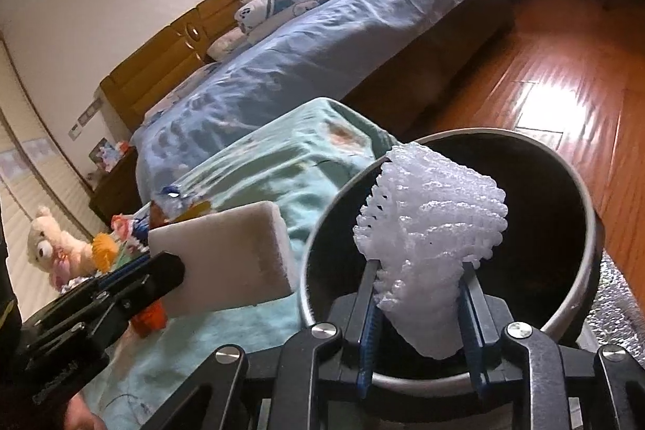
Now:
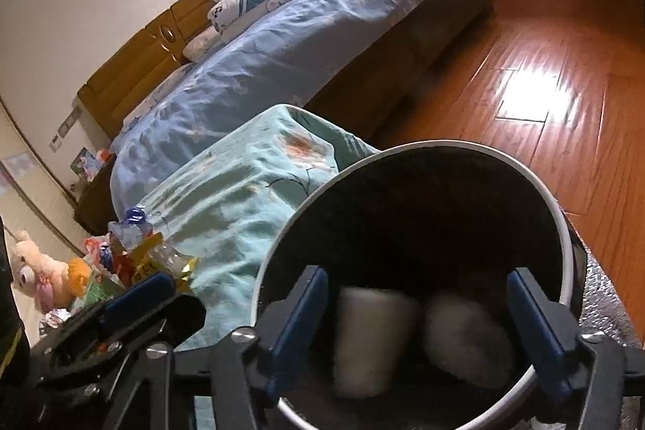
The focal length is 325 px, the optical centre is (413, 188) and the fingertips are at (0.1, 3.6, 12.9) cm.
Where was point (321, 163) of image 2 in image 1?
[360, 152]
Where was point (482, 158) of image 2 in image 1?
[522, 144]
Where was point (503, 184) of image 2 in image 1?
[539, 167]
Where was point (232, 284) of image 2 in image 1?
[283, 246]
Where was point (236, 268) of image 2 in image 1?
[287, 232]
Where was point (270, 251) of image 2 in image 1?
[319, 221]
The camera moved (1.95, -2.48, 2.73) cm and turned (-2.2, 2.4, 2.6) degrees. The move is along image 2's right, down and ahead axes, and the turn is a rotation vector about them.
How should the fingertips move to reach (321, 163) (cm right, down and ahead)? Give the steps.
Same point in image 1: (360, 152)
Lens distortion: too large to triangulate
Depth by eye ≈ 32.7 cm
Right of the camera ≈ -9.6 cm
Down from the camera ≈ -2.7 cm
From the fingertips = (right, down, depth) - fingertips = (-9.6, -2.7, 32.7) - (0.1, 3.6, 12.9) = (-9.7, -6.3, 19.8) cm
Is that point where the fingertips would close? no
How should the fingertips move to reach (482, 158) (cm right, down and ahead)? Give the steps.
Same point in image 1: (522, 144)
Lens distortion: too large to triangulate
Depth by eye ≈ 19.0 cm
Right of the camera = (x - centre x) · depth / focal length = (482 - 413) · 19.0 / 325 = 4.0 cm
Down from the camera = (y - centre y) · depth / focal length = (158 - 188) · 19.0 / 325 = -1.8 cm
From the fingertips = (right, down, depth) - fingertips = (4.0, -1.8, 19.0) - (0.1, 3.6, 12.9) = (3.9, -5.4, 6.1) cm
Is that point where the fingertips would close? no
